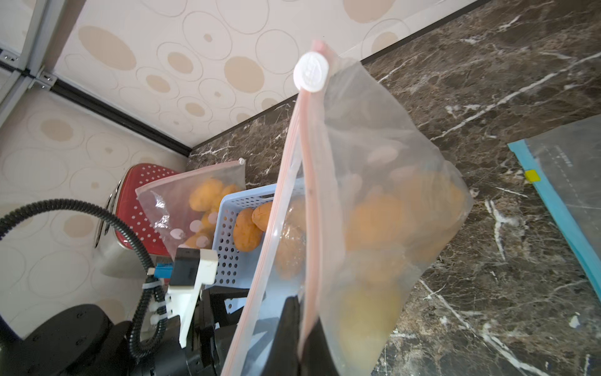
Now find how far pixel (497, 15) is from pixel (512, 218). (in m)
0.318 metres
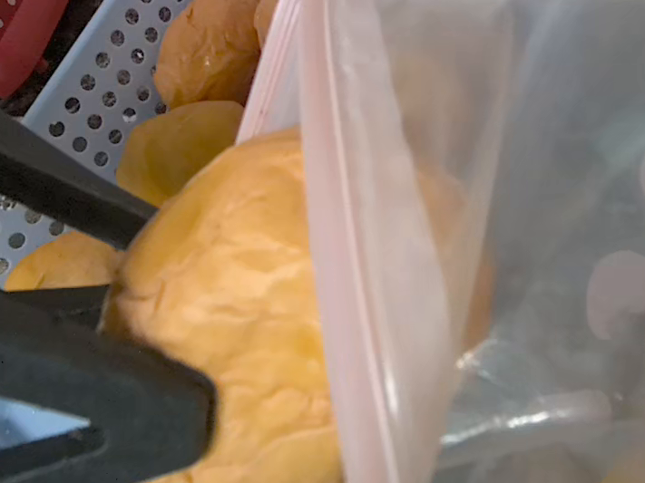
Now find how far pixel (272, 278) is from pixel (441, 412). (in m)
0.034 metres
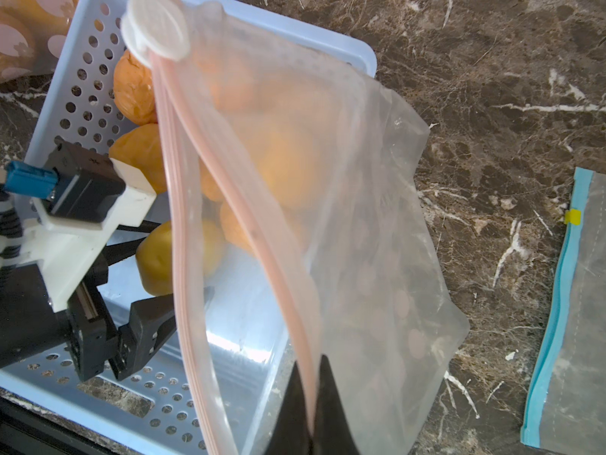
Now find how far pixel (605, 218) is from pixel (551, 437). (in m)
0.213 metres
